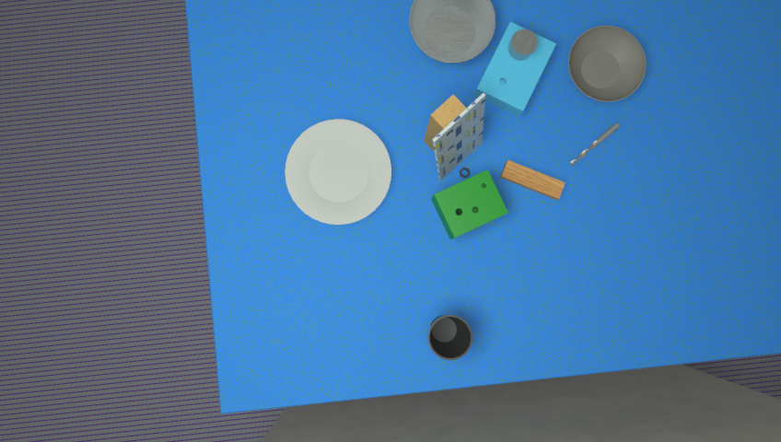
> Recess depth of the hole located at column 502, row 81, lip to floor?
1.0 centimeters
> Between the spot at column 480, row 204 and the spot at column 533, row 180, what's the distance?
11.8 centimeters
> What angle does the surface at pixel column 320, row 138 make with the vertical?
73°
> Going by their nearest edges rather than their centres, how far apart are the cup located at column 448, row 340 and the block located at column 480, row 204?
11.8 centimeters
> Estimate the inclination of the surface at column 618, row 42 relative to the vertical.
47°
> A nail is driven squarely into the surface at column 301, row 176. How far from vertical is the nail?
19°
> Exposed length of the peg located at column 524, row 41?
2.8 centimeters
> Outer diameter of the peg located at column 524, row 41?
4.2 centimeters
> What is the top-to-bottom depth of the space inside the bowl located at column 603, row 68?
3.1 centimeters
